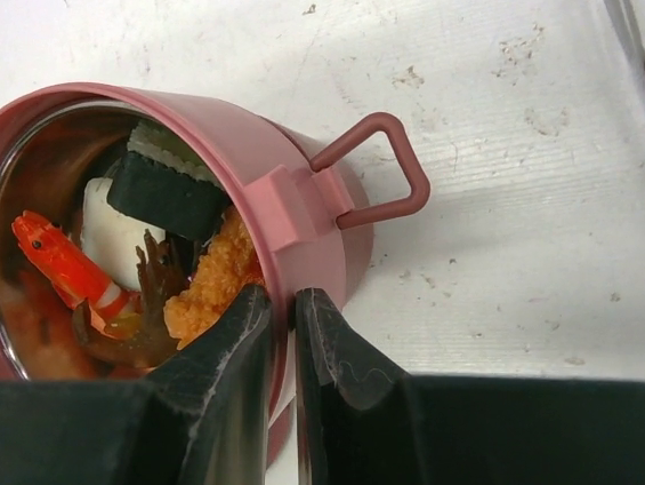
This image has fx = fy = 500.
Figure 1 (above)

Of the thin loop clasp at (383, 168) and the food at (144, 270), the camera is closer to the food.
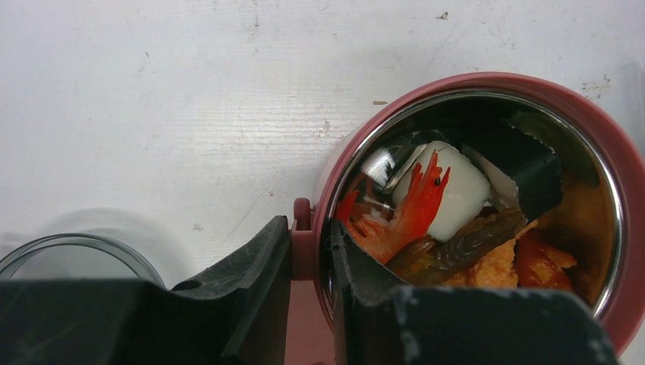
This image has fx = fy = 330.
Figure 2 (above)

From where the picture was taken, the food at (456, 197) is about 15.6 cm away.
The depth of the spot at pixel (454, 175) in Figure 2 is 15.6 cm.
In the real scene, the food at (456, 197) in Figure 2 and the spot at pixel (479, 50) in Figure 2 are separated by 19.6 cm, point to point.
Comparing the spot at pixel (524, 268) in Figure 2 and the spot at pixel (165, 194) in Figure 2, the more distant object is the spot at pixel (165, 194) in Figure 2.
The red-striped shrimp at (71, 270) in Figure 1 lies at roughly 18.3 cm from the camera.
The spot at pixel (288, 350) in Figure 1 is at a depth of 14.0 cm.
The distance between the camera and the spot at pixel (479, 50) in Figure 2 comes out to 28.7 cm.
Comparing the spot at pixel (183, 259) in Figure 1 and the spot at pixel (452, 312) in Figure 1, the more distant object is the spot at pixel (452, 312) in Figure 1.
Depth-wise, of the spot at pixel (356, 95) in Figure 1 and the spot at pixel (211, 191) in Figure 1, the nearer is the spot at pixel (211, 191) in Figure 1.
